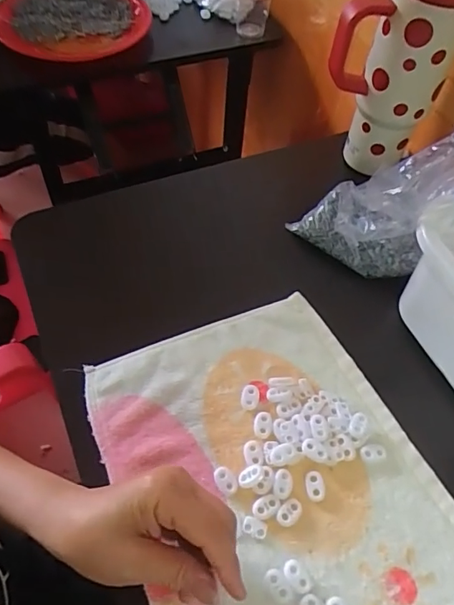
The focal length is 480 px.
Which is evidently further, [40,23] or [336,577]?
[40,23]

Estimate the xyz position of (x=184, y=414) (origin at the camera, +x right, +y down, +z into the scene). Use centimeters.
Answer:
(-3.6, 9.5, 41.1)

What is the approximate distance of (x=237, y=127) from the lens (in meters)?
1.144

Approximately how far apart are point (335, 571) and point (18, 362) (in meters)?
0.533

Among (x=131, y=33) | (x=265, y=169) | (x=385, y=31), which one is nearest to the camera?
(x=385, y=31)

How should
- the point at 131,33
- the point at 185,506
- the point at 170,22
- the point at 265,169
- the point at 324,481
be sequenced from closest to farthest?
the point at 185,506, the point at 324,481, the point at 265,169, the point at 131,33, the point at 170,22

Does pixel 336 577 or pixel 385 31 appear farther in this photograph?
pixel 385 31

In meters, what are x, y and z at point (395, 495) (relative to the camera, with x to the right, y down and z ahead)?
(0.134, 0.154, 0.384)

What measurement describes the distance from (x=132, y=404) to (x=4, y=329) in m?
0.648

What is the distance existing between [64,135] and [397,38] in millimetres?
853

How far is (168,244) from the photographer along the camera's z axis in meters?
0.648

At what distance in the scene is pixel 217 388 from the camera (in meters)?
0.427

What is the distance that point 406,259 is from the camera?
1.596 ft

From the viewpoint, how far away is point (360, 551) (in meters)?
0.362

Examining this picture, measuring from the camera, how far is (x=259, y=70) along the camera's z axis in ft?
2.933

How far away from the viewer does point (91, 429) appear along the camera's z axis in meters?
0.403

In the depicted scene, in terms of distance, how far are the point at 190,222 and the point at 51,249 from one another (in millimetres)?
181

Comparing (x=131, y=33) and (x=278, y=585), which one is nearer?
(x=278, y=585)

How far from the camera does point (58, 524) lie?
30.7cm

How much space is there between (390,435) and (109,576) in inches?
9.75

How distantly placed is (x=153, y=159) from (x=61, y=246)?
0.567 m

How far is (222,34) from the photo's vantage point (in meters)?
0.802

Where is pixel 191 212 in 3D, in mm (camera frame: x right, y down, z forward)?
(-46, -115, 609)
